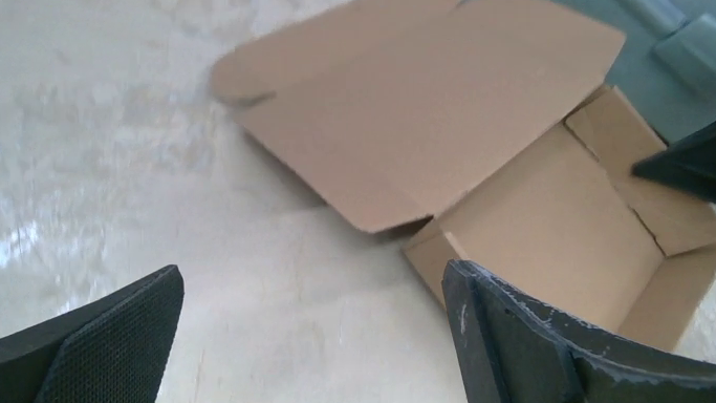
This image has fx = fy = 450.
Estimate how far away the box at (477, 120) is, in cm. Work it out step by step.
Actual size ≈ 43.3 cm
Opposite edges: (343, 6), (695, 307)
Size in the image = √((695 − 343)² + (307 − 6)²) = 463 px
Depth = focal length × actual size / size in the image = 450 × 43.3 / 463 = 42.1 cm
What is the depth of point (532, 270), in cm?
40.4
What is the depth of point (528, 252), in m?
0.409
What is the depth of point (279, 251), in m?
0.358
